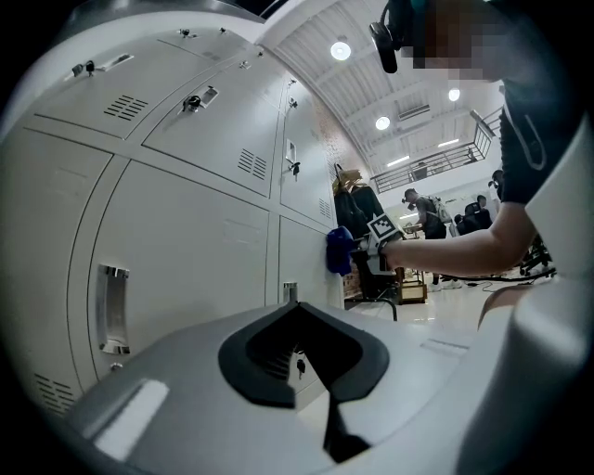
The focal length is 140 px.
Tell me which of the point at (330, 213) and the cloth at (339, 250) sits nearer to the lens.
cloth at (339, 250)

Tell me the distance from the camera to the point at (228, 185). Report lengths in cm.
23.0

Guess how far the point at (330, 199) is from the lens. Report lengths in cm.
54.8

How far back from the lens is the point at (322, 237) in cm?
42.6

How far does the point at (224, 145) lie from the point of view of this shot in cm?
23.5

How far is the point at (395, 150) from where the picture was taken in cm?
356.1

Can you tell how far the point at (232, 254) is from the camera in cm?
20.9

